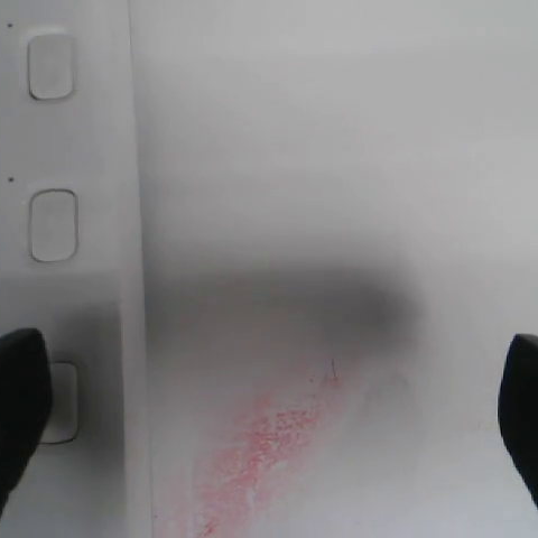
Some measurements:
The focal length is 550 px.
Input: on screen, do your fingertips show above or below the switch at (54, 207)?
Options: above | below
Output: below
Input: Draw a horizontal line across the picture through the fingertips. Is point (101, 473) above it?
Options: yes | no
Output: no
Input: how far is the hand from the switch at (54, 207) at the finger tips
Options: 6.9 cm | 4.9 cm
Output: 6.9 cm
